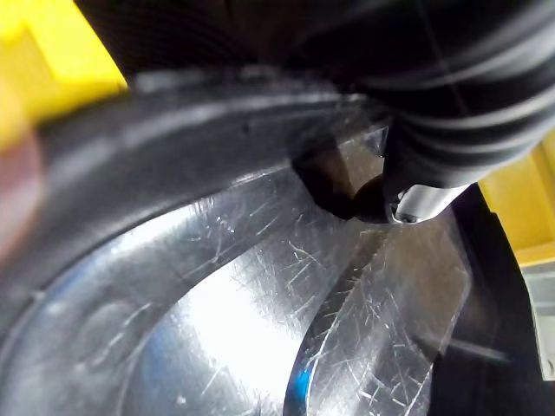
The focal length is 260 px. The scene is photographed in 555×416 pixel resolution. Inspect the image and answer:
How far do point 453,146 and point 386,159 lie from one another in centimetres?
2.3

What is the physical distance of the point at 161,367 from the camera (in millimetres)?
80

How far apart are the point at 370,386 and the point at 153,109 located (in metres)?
0.125

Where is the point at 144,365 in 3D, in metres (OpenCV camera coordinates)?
(-0.041, 0.044, 0.078)

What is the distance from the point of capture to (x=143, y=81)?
71 mm

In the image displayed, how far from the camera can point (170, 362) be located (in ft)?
0.266

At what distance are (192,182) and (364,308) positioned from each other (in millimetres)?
85

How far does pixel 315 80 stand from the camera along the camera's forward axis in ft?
0.257

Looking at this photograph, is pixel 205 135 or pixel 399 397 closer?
pixel 205 135

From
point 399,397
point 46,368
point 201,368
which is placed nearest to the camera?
point 46,368

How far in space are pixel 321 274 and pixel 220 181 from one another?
5.0cm

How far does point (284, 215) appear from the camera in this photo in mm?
92

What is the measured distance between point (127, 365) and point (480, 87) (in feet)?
0.359

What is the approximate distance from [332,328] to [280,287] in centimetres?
2.8

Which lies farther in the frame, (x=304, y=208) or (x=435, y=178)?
(x=304, y=208)

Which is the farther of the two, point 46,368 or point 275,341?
point 275,341

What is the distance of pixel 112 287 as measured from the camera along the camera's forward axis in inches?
2.92

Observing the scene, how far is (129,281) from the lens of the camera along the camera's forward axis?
0.077m

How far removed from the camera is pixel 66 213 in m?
0.066

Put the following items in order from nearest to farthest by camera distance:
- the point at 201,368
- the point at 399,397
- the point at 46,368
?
1. the point at 46,368
2. the point at 201,368
3. the point at 399,397

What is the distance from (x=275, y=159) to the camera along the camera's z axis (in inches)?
3.71

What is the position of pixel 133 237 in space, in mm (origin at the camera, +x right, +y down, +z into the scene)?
(-44, 6, 76)

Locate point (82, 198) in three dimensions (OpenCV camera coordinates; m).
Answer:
(-0.052, -0.005, 0.067)
